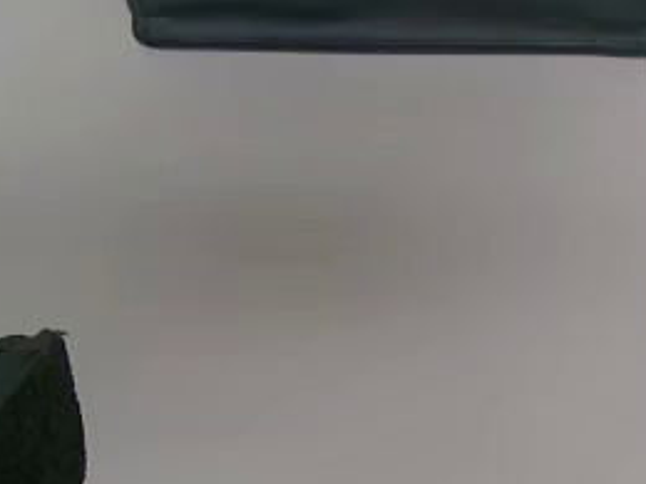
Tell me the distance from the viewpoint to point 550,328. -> roughly 45.3 centimetres
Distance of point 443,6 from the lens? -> roughly 51.9 centimetres
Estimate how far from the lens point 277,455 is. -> roughly 44.2 centimetres
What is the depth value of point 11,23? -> roughly 58.4 centimetres
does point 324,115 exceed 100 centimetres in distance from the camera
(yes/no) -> no
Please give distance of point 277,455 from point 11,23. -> roughly 30.0 centimetres
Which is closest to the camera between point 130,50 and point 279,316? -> point 279,316
